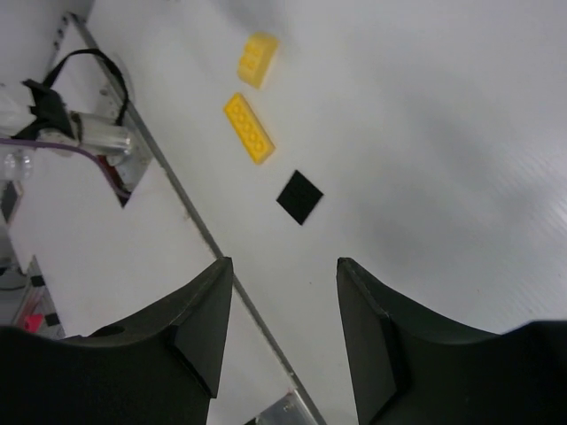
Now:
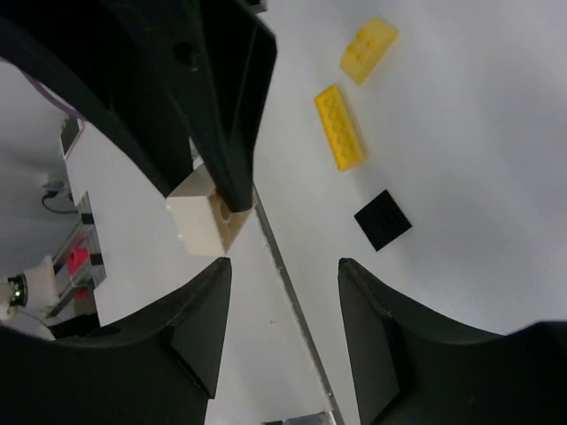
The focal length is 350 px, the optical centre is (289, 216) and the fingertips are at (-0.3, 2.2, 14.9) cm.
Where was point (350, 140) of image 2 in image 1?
[259, 137]
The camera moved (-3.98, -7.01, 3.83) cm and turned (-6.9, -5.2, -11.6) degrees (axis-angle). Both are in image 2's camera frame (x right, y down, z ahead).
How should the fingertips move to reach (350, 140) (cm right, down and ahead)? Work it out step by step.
In image 1: (259, 137)
Lens distortion: small
Without the rotation = (259, 137) rotated by (6.9, 5.2, 11.6) degrees = (312, 90)
Shift in y = 90 - 140 = -50 px
Pixels from centre = 90 - 216 = -126 px
Depth = (focal length · move down - pixels from centre · move ahead) / shift = (350 · (-7.01) - (-126) · 3.83) / (-50) = (-2453.5 - (-482.58)) / (-50) = -1970.92 / (-50) = 39.4 cm
Right of the camera = (x - centre x) · depth / focal length = (350 - 289) · 39.4 / 350 = 6.9 cm
Down from the camera = (y - centre y) · depth / focal length = (140 - 216) · 39.4 / 350 = -8.6 cm
From the fingertips = (right, down, depth) - fingertips = (6.9, -8.6, 39.4) - (-0.3, 2.2, 14.9) = (7.2, -10.8, 24.5) cm
Between the fingers? no
